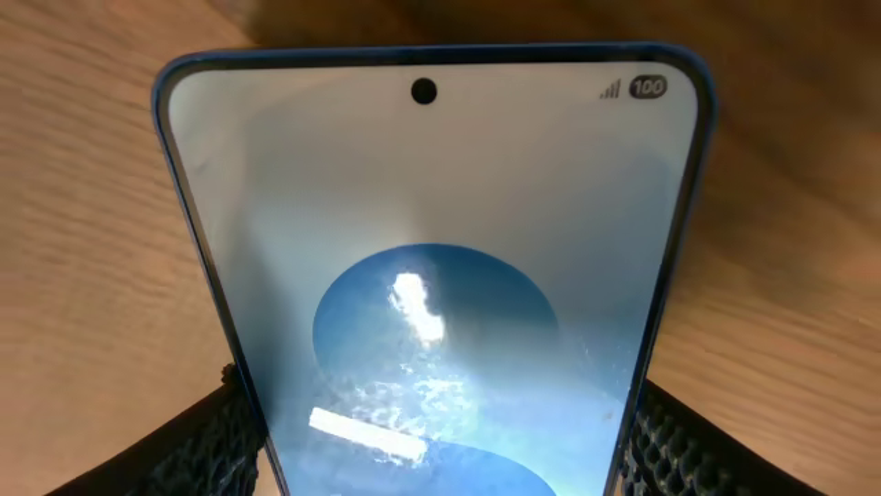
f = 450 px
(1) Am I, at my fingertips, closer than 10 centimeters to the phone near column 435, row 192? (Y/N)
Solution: Y
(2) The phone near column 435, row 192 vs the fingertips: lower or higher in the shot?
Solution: higher
